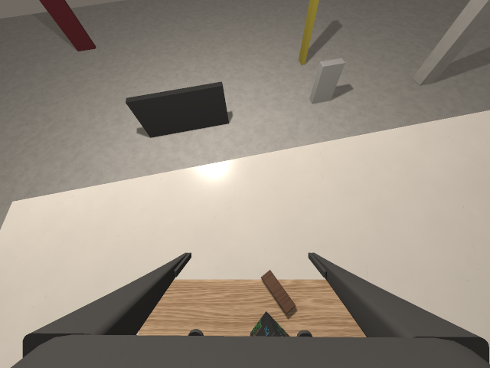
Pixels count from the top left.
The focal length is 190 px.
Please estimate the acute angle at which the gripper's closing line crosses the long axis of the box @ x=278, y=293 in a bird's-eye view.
around 54 degrees
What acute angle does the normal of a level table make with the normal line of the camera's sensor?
around 29 degrees
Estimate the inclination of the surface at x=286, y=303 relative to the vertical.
around 89 degrees
